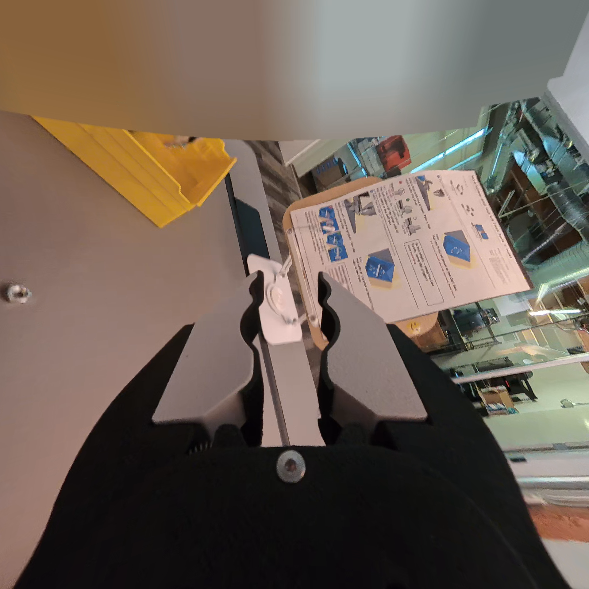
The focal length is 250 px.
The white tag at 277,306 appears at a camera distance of 62.1 centimetres.
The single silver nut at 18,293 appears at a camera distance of 25.5 centimetres.
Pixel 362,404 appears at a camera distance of 6.5 centimetres.
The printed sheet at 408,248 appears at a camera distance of 47.4 centimetres.
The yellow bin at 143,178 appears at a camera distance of 36.0 centimetres.
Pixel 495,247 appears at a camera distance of 49.5 centimetres.
